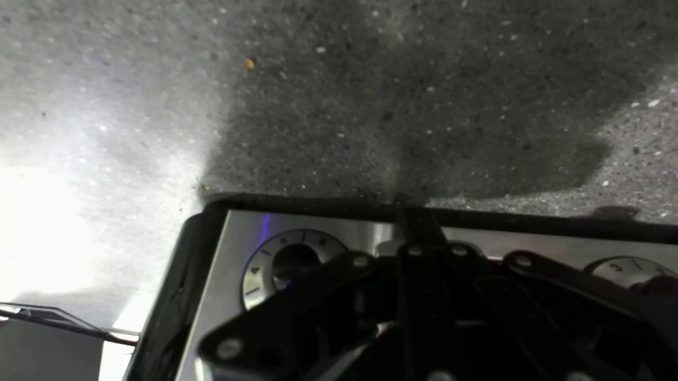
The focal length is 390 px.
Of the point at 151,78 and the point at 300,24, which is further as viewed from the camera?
the point at 151,78

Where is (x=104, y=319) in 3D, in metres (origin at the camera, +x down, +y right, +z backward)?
(0.151, -0.280, -0.458)

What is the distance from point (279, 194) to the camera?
198 millimetres

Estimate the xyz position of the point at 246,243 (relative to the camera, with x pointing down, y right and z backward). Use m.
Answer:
(0.023, -0.043, -0.175)

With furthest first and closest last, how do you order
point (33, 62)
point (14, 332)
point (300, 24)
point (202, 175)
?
point (14, 332) > point (202, 175) > point (33, 62) > point (300, 24)

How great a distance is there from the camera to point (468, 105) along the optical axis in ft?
0.458

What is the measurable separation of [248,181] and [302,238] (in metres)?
0.043

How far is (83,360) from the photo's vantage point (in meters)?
0.535

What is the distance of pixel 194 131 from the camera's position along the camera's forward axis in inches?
6.41

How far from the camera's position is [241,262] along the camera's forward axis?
0.552 ft

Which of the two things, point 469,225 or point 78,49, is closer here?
point 78,49

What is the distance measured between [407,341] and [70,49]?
0.142m

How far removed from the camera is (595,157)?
0.514ft

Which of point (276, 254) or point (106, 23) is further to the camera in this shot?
point (276, 254)

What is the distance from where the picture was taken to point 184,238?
18.8 centimetres

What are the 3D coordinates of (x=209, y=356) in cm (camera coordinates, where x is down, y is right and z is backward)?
(3.5, -2.8, -8.1)

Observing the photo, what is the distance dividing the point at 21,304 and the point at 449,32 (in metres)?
0.540

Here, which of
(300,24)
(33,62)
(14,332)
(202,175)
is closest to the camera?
(300,24)

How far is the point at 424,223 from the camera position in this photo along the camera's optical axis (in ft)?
0.496

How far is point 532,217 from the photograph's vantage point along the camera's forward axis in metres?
0.196

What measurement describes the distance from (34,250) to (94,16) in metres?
0.254

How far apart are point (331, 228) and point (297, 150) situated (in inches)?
1.58

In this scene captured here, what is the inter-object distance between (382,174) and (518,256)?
0.072 meters
